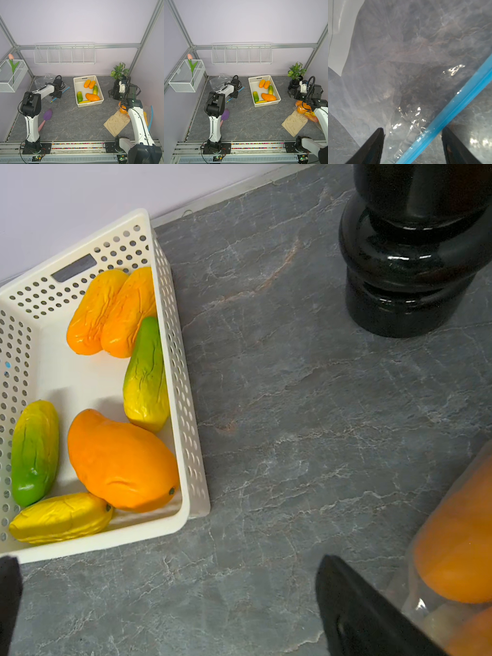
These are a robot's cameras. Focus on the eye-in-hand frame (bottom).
Tell me: the spot at <366, 613> or the spot at <438, 455>, which is nearer the camera?
the spot at <366, 613>

Which of the mango @ <123, 461> and the spot at <302, 350> is the camera farther from?
the spot at <302, 350>

Is it more than 220 mm from the camera to the spot at <339, 179>? Return a boolean.
true

From where this photo was taken, how far away is the spot at <357, 478>? No need to be exact.
308 mm

Which one is closer up, the spot at <220, 635> or the spot at <46, 185>?
the spot at <220, 635>

